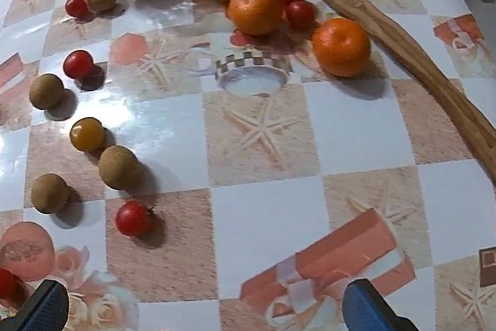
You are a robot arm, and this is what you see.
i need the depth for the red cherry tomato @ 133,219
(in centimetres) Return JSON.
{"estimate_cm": 17.6}
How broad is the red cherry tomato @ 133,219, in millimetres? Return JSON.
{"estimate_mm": 20}
